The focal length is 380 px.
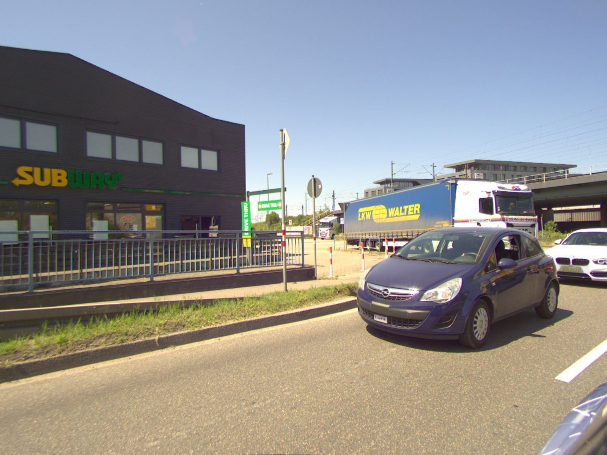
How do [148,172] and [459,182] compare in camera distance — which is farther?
[459,182]

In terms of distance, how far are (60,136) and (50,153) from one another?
29.7 inches

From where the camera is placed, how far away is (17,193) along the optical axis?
13.1 metres

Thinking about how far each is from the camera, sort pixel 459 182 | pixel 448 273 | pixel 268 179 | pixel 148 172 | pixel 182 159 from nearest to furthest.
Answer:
pixel 448 273
pixel 148 172
pixel 182 159
pixel 459 182
pixel 268 179

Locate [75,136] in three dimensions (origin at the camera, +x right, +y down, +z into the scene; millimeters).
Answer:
(-9199, -3514, 14644)

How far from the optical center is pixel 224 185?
66.2ft

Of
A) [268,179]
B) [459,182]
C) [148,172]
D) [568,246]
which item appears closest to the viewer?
[568,246]

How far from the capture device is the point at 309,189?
37.2ft

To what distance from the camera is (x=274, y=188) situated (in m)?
16.0

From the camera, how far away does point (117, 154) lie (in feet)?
52.5

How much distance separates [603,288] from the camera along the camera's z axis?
9.19 metres

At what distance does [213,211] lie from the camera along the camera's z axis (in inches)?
770

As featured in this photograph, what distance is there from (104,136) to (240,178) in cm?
737

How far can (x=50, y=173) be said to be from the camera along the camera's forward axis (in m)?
13.8

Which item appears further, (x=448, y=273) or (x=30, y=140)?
(x=30, y=140)

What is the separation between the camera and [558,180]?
1742 inches

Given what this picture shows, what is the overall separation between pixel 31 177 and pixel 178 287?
948cm

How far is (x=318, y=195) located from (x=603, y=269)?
7181 millimetres

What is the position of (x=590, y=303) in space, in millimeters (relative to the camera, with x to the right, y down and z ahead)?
(5404, 1385, 7461)

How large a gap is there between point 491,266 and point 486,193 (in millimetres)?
15109

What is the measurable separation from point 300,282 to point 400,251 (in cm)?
426

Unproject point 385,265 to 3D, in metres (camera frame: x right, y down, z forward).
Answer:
(1.18, 0.53, 5.53)
